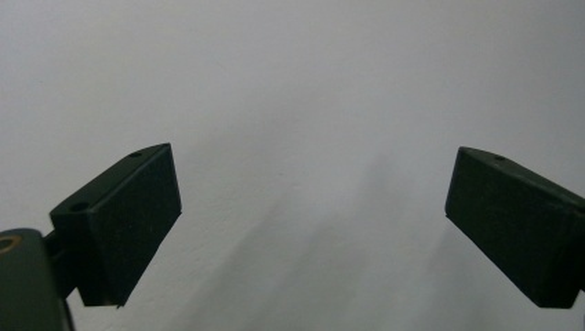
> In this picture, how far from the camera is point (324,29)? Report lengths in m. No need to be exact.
approximately 0.20 meters
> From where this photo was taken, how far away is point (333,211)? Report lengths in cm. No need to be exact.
approximately 14 centimeters
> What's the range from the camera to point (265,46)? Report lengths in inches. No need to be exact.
approximately 8 inches
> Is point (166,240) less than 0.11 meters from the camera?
no
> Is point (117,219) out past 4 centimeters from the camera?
yes
